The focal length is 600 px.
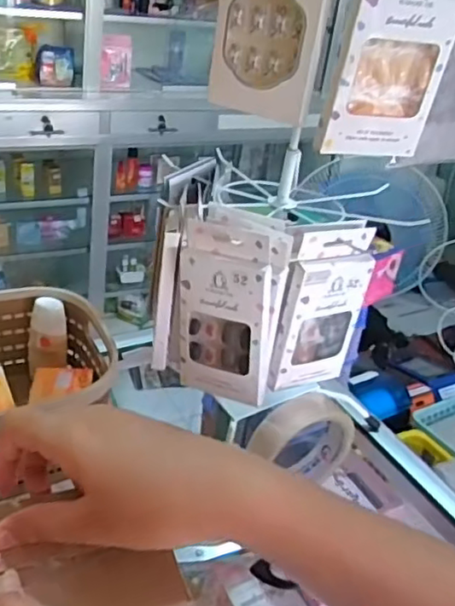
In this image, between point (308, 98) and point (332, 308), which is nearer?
point (308, 98)

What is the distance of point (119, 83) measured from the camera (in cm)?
187.0

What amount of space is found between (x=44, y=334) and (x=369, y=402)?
586mm

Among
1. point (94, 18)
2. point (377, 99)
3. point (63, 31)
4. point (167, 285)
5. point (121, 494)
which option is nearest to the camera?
point (121, 494)

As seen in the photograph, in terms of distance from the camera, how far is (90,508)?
0.997 feet

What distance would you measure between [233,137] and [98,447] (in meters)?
1.702

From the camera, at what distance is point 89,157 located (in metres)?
1.779

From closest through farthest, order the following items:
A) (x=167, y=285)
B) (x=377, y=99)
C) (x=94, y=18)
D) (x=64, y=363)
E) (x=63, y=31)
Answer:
(x=377, y=99) → (x=167, y=285) → (x=64, y=363) → (x=94, y=18) → (x=63, y=31)

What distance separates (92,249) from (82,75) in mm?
554

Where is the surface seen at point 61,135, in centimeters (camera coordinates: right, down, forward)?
(-49.1, -49.6, 170.4)

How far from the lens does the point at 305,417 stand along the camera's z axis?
1.649 feet

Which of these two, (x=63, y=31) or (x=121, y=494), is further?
(x=63, y=31)

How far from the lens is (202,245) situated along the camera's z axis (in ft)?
1.479

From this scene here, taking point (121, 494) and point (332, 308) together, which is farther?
point (332, 308)

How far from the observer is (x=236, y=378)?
479mm

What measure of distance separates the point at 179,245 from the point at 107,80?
1.590m

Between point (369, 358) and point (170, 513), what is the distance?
87.9cm

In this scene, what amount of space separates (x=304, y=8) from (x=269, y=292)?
19.4 cm

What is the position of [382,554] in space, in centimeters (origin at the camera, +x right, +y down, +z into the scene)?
(7.2, 11.7, 30.4)

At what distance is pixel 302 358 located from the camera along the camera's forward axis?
0.507m

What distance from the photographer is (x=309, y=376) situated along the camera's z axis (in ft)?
1.710

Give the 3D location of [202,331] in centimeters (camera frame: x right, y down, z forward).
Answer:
(-2.0, 2.1, 47.8)

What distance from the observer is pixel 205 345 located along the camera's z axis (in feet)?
1.584
